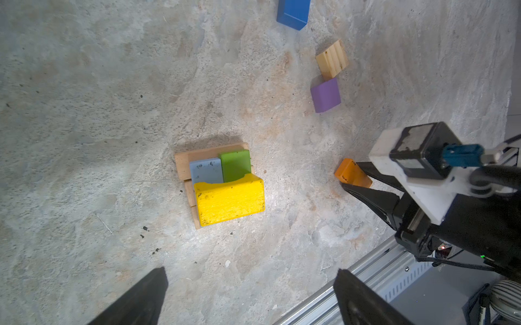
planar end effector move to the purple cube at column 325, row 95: 9.3 cm to the right and 6.8 cm up
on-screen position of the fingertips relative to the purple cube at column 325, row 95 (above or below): Below
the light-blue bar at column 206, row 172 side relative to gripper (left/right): Left
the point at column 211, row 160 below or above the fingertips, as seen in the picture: Above
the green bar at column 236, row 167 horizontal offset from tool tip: 1.3 cm to the left
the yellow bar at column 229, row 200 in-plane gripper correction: 1.6 cm to the left and 0.1 cm up
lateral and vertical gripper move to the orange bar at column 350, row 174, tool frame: 14.5 cm to the right and 3.0 cm down
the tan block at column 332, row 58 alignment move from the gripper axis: 10.0 cm to the right and 10.5 cm up
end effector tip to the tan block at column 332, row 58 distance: 23.6 cm
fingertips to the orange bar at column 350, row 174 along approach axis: 16.7 cm
